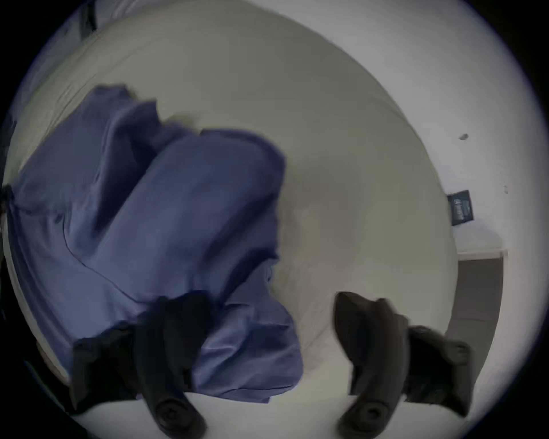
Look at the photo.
In the depth comparison of pixel column 318, row 123 and pixel column 248, row 257, the closer one is pixel column 248, row 257.
Depth comparison of pixel column 378, row 294 and pixel column 416, row 215: the farther is pixel column 416, row 215.
As for pixel column 311, row 339 and pixel column 404, row 222, the farther away is pixel column 404, row 222.
Measured from the camera, pixel column 352, row 279 is 145 millimeters away.
Pixel column 352, row 279 and pixel column 311, row 339 sit about 71 millimeters from each other.
The vector from pixel column 248, row 257 to pixel column 404, row 222 has a length of 233 millimeters.
